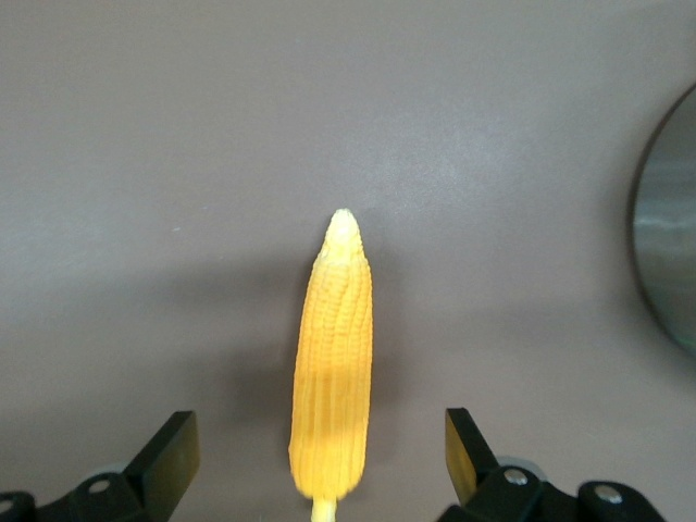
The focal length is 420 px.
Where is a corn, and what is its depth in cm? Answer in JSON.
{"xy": [334, 350], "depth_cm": 24.6}
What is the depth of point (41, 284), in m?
0.28
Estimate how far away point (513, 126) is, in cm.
27.3
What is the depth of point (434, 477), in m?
0.30
